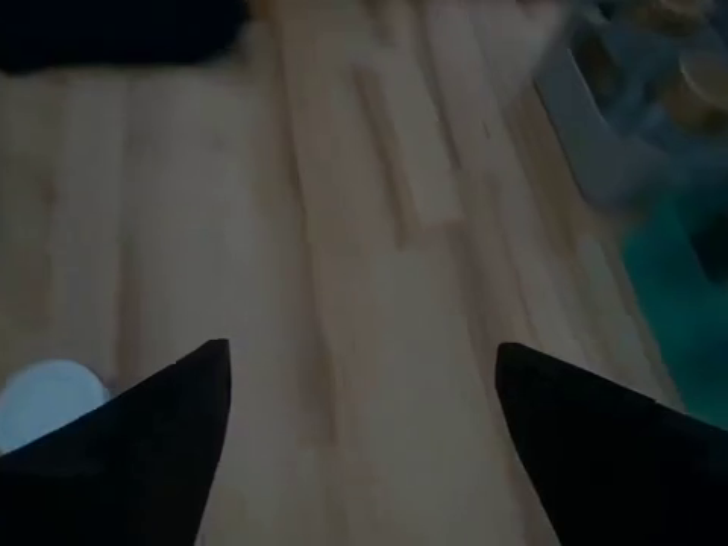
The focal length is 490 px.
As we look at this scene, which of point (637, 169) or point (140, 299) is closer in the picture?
point (140, 299)

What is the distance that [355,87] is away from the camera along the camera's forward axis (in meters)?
0.459

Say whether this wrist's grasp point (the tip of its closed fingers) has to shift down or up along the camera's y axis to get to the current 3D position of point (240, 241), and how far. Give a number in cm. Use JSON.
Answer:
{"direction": "up", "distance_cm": 4.2}

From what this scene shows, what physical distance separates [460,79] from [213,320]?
1.111 ft

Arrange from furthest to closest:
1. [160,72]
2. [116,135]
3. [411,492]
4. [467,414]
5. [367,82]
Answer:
[367,82] → [160,72] → [116,135] → [467,414] → [411,492]

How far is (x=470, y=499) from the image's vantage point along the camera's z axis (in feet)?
1.056

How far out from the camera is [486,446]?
1.115 feet

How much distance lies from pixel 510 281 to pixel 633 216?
151mm

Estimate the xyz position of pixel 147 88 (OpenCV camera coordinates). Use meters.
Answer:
(-0.183, -0.156, 0.405)

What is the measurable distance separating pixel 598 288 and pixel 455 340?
0.140 meters

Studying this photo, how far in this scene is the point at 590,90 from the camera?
471 mm

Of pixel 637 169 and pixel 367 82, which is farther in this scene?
pixel 367 82

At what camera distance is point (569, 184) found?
46.6cm

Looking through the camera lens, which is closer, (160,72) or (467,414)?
(467,414)

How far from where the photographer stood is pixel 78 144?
0.366 meters

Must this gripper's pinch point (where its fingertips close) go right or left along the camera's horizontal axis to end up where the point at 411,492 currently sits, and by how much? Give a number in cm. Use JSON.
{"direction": "right", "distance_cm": 2.8}

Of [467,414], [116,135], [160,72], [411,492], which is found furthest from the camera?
[160,72]

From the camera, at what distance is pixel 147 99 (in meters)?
0.400

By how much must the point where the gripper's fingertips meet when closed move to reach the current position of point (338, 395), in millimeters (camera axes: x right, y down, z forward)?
(-19, 63, 221)

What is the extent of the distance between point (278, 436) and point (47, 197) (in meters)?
0.239

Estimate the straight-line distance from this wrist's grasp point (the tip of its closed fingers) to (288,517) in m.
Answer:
0.227

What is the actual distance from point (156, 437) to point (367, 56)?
474 millimetres

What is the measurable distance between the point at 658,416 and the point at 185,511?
2.93 inches

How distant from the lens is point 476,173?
0.445 metres

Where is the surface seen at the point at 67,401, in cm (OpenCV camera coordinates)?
(-12.3, 5.3, 19.4)

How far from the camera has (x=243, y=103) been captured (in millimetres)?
420

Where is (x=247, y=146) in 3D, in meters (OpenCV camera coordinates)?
(-0.096, -0.104, 0.402)
